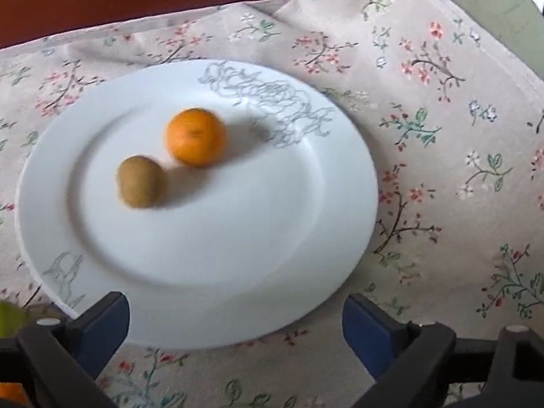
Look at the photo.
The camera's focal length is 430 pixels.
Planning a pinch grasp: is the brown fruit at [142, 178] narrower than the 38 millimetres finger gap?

yes

